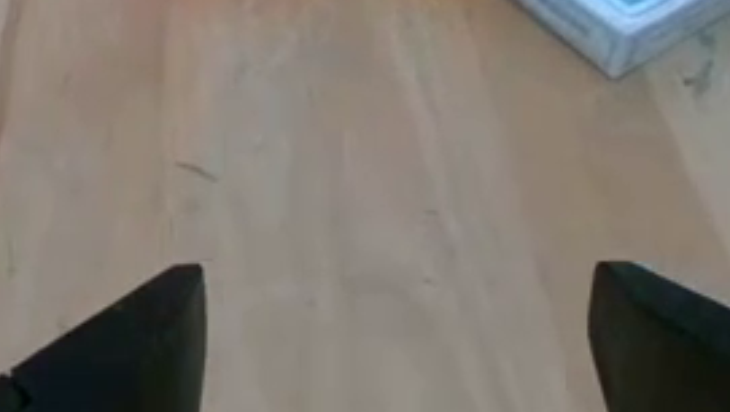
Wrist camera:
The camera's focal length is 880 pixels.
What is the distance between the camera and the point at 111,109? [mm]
247 mm
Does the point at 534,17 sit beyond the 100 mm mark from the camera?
Yes
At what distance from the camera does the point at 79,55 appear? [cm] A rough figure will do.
26 cm
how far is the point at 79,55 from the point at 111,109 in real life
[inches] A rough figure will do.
1 in
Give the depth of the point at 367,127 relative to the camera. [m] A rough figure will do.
0.25 m
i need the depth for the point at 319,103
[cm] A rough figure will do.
25 cm
